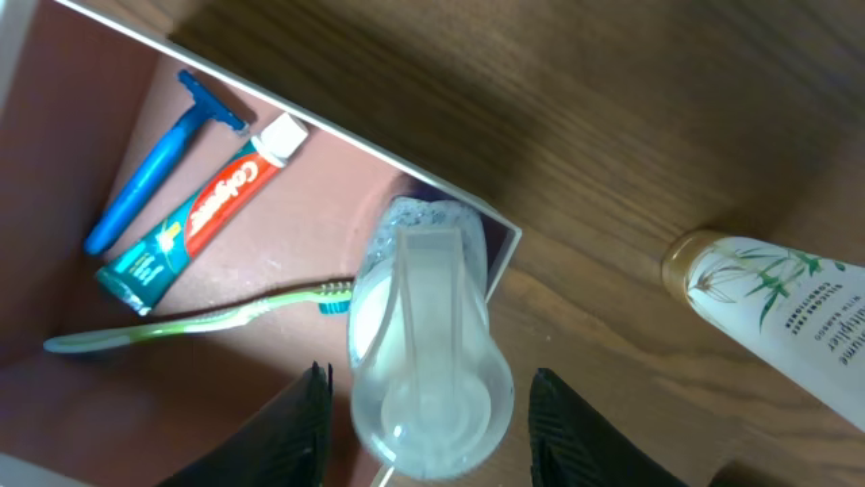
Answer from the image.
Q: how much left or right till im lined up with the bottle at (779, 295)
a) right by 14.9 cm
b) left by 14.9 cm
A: a) right by 14.9 cm
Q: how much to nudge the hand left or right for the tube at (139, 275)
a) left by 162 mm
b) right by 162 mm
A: a) left by 162 mm
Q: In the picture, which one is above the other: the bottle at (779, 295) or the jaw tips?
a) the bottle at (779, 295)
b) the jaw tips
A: a) the bottle at (779, 295)
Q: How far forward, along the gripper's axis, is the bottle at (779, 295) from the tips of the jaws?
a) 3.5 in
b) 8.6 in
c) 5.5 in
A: a) 3.5 in
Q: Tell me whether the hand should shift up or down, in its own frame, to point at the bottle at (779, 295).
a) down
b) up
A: a) down
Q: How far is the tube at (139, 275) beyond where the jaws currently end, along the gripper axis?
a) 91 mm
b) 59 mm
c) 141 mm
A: c) 141 mm
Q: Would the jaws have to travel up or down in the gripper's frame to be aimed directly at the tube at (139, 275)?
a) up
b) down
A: b) down
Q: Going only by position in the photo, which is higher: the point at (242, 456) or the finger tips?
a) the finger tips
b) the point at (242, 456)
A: a) the finger tips
